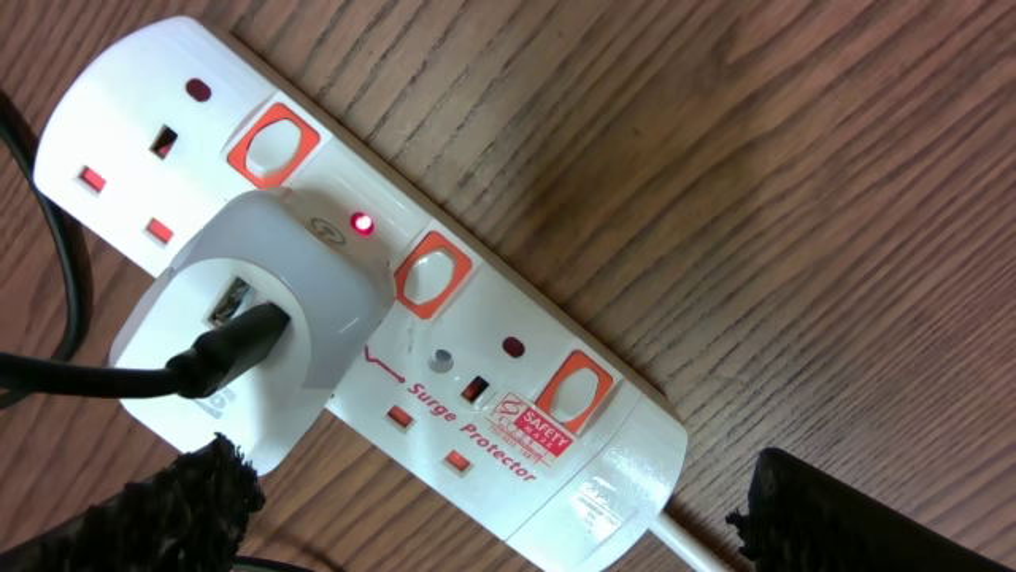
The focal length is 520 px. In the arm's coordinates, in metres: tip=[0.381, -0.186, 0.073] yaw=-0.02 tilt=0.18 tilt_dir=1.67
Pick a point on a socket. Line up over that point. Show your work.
Socket: pixel (524, 396)
Spot straight below the gripper: (508, 359)
Gap right in the image ≈ 0.005 m
Gap up in the image ≈ -0.011 m
Image right, in the arm's axes = (cos(yaw), sin(yaw)) = (cos(-0.02), sin(-0.02)) = (1.000, -0.020)
Image up, in the arm's axes = (-sin(yaw), cos(yaw)) = (0.020, 1.000)
Move = gap right × image right + gap up × image up = 0.005 × (1.000, -0.020) + (-0.011) × (0.020, 1.000) = (0.005, -0.011) m
Goal = tip + move = (0.381, -0.186) + (0.005, -0.011) = (0.386, -0.197) m
Length of the move = √(0.005² + (-0.011)²) = 0.012 m
Lined up to begin with (within 0.02 m)? 0.012 < 0.02, so yes
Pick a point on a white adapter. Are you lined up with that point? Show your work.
White adapter: pixel (327, 274)
Spot straight below the gripper: (508, 359)
Gap right in the image ≈ -0.039 m
Gap up in the image ≈ 0.031 m
Image right, in the arm's axes = (cos(yaw), sin(yaw)) = (cos(-0.02), sin(-0.02)) = (1.000, -0.020)
Image up, in the arm's axes = (-sin(yaw), cos(yaw)) = (0.020, 1.000)
Move = gap right × image right + gap up × image up = -0.039 × (1.000, -0.020) + 0.031 × (0.020, 1.000) = (-0.038, 0.032) m
Goal = tip + move = (0.381, -0.186) + (-0.038, 0.032) = (0.343, -0.154) m
Length of the move = √((-0.038)² + 0.032²) = 0.050 m
Lined up (within 0.02 m)? 0.050 ≥ 0.02, so no
